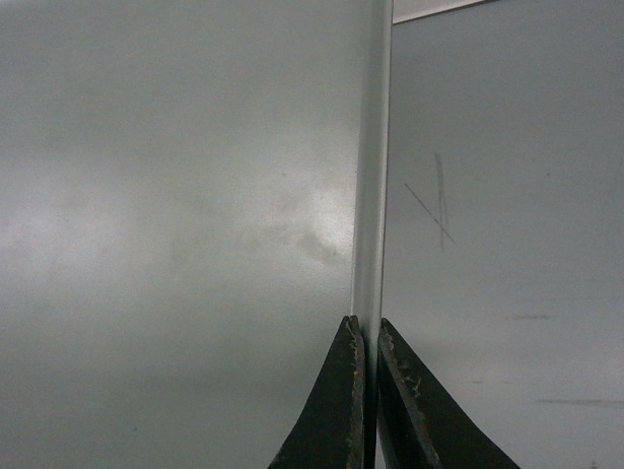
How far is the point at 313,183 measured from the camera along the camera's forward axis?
0.12 meters

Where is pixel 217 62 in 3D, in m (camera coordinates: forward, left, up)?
(0.143, 0.033, 0.060)

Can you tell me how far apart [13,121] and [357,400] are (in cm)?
17.5

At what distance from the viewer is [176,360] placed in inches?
4.58

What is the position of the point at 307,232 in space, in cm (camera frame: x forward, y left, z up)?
(11.7, 0.1, 0.0)

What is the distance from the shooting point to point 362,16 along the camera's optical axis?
133 mm

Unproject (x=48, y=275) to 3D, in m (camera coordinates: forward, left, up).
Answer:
(0.137, 0.087, -0.014)

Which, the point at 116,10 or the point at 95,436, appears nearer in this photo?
the point at 95,436

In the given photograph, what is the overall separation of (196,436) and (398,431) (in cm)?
6.2

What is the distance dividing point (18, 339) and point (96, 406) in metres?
0.04

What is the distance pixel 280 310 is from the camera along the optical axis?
4.44 inches

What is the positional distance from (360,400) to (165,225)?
0.09 metres

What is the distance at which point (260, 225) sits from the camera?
4.77 inches

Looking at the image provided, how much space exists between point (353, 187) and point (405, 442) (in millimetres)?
69

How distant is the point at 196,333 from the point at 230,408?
23mm

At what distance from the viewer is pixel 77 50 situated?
0.546 ft

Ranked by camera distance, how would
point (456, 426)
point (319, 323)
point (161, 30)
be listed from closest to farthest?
point (456, 426), point (319, 323), point (161, 30)

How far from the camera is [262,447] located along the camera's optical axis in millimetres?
104

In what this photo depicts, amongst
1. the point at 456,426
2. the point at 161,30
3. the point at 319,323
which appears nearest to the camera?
the point at 456,426

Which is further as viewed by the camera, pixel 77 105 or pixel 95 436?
pixel 77 105

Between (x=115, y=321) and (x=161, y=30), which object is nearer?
(x=115, y=321)

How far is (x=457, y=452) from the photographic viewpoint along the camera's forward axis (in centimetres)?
6.0

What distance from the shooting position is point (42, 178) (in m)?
0.15
